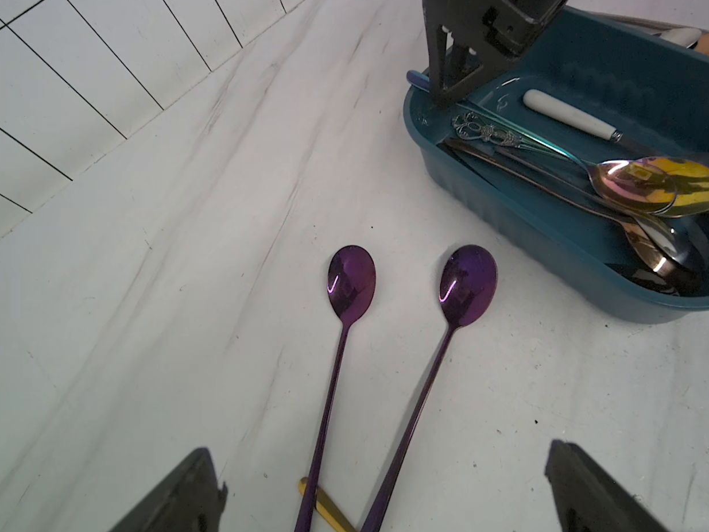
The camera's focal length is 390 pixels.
The depth of point (x=335, y=18) is 0.45 metres.
Point (x=358, y=195) has a depth from the camera of 0.34 metres.
Point (x=309, y=254) is at a depth of 0.33 metres.
Out of point (x=384, y=116) and point (x=267, y=15), closest to the camera is point (x=384, y=116).
Point (x=55, y=38) has a depth from the camera of 0.39 metres.
